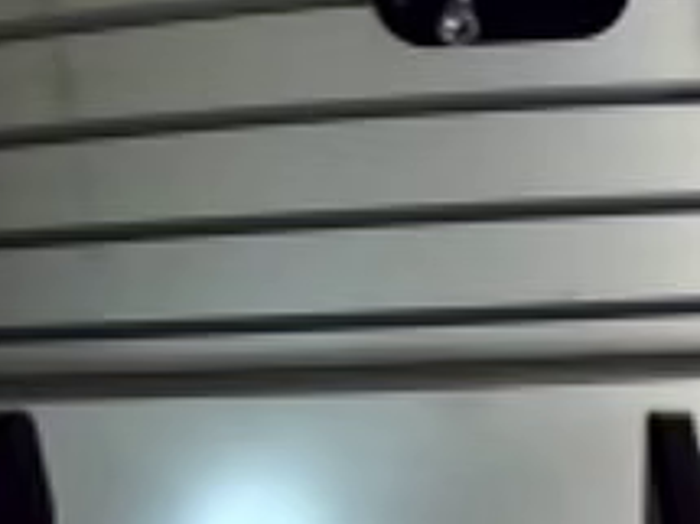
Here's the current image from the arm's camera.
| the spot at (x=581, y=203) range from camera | 54.4cm |
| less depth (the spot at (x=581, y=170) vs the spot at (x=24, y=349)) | The spot at (x=581, y=170) |
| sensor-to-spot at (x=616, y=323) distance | 55.9cm |
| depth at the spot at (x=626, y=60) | 51.0cm |
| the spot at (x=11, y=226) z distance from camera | 58.8cm |
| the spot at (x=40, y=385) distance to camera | 61.5cm |
